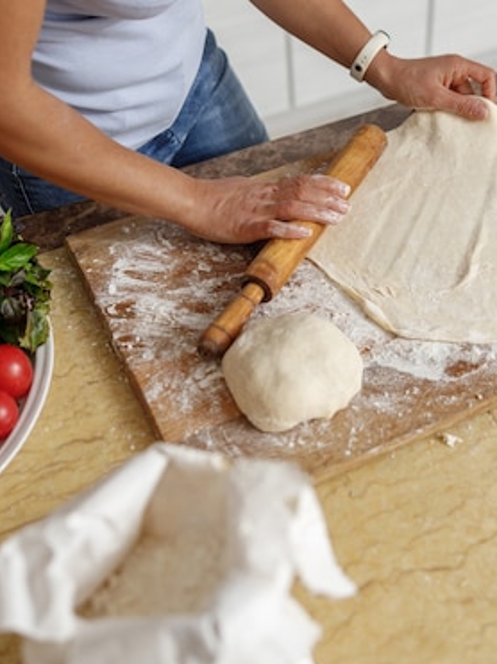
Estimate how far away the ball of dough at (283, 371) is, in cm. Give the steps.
Edge pixels: (220, 369), (363, 369)
Physical span ~ 18.6 cm
Span in the image = 363 - 220 = 143 px
Focal length ~ 860 px
Distance = focal length * physical span / span in the image = 860 * 18.6 / 143 = 111.9 cm
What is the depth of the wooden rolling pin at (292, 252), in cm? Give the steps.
Edge pixels: (382, 131), (202, 355)
Physical span ~ 41.9 cm
Span in the image = sqrt((382 - 202)**2 + (355 - 131)**2) = 287 px
Distance = focal length * physical span / span in the image = 860 * 41.9 / 287 = 125.6 cm
